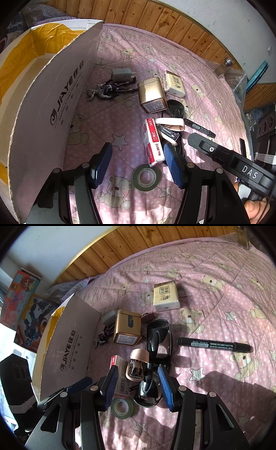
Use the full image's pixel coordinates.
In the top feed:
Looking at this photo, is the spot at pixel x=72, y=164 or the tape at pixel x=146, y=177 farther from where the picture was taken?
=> tape at pixel x=146, y=177
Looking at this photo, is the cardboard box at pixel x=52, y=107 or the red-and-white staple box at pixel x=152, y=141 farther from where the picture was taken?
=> red-and-white staple box
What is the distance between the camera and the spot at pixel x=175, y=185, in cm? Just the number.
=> 16.1
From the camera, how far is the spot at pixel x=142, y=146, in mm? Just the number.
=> 177
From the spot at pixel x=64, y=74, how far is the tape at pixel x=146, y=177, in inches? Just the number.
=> 7.2
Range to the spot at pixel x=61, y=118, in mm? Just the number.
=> 106
